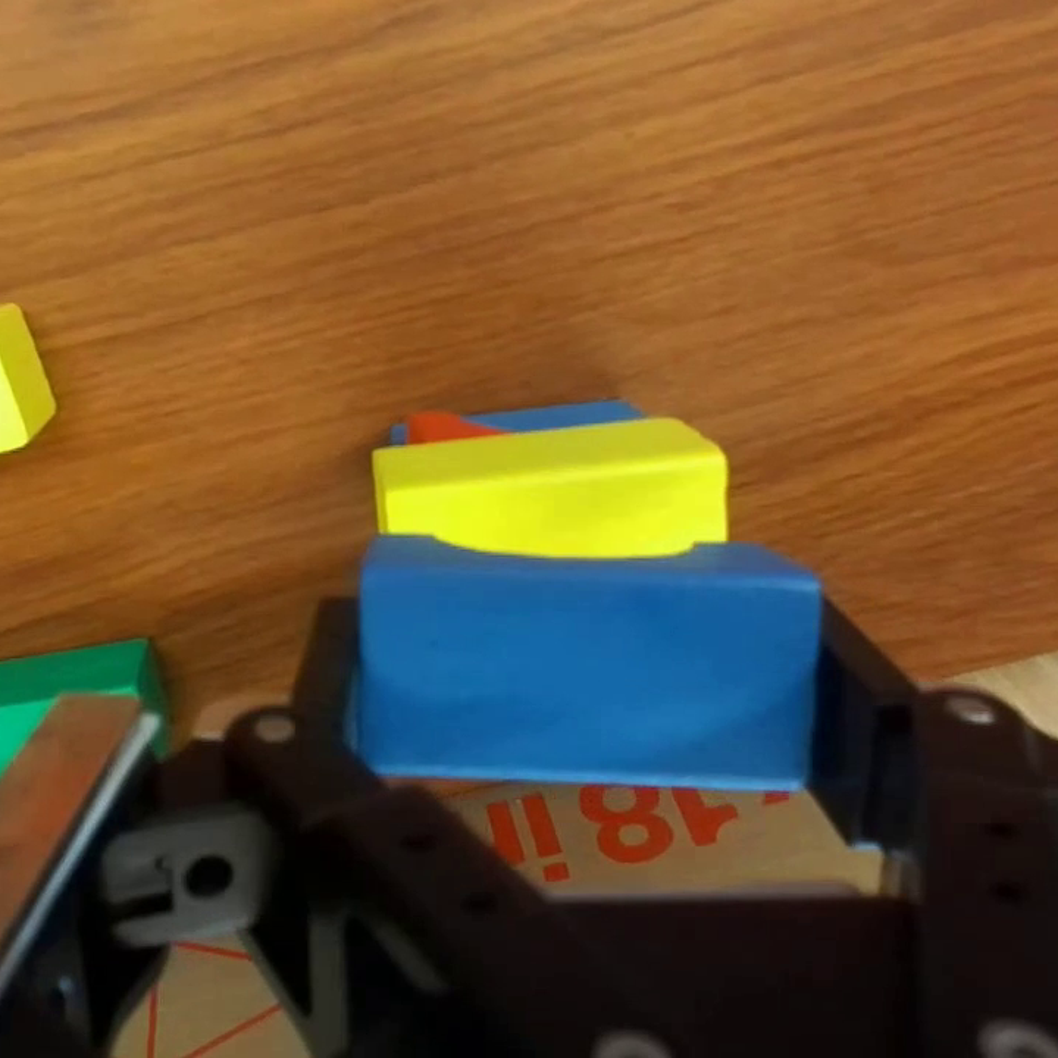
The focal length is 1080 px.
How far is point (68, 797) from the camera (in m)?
0.106
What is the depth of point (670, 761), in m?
0.148
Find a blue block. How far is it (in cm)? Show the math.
Position in the image: (556, 670)
Edges: (360, 651), (815, 668)
Size in the image = sqrt((815 - 360)**2 + (668 - 651)**2) = 455 px
True size ~ 6.1 cm
Depth = focal length * true size / size in the image = 1080 * 6.1 / 455 = 14.5 cm
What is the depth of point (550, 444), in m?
0.208
